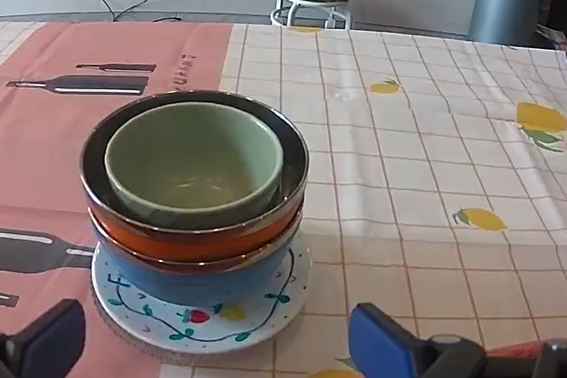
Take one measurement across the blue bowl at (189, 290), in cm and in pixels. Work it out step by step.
Real span: about 8.9 cm
Opposite edges: (121, 275), (274, 271)
Span in the image = sqrt((274 - 121)^2 + (275 - 271)^2) = 153 px
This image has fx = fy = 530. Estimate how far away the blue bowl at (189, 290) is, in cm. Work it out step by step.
Distance from the camera = focal length * real span / span in the image = 530 * 8.9 / 153 = 30.8 cm
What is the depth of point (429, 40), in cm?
71.8
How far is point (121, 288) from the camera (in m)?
0.334
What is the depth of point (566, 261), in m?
0.381
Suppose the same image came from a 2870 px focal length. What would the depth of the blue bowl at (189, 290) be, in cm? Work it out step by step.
Distance from the camera = focal length * real span / span in the image = 2870 * 8.9 / 153 = 166.9 cm
